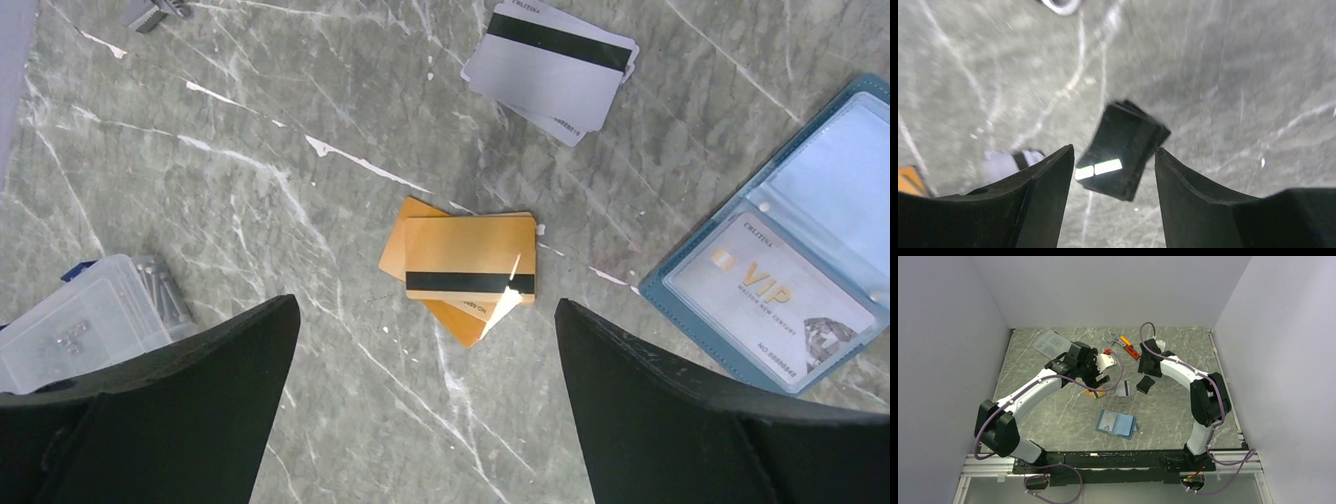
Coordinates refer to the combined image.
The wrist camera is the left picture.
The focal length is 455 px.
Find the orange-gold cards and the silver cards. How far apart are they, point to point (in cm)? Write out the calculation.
Orange-gold cards: at (467, 258), depth ~ 29.5 cm
Silver cards: at (551, 63), depth ~ 27.0 cm
Difference across the image ~ 12.6 cm
Depth difference = 29.5 - 27.0 = 2.5 cm
Distance = sqrt(difference across the image**2 + depth difference**2) = sqrt(12.6**2 + 2.5**2) = 12.8 cm
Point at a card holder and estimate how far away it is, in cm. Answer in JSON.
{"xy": [651, 287], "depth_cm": 27.1}
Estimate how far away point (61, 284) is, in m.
0.402
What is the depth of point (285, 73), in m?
0.320
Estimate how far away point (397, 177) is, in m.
0.307
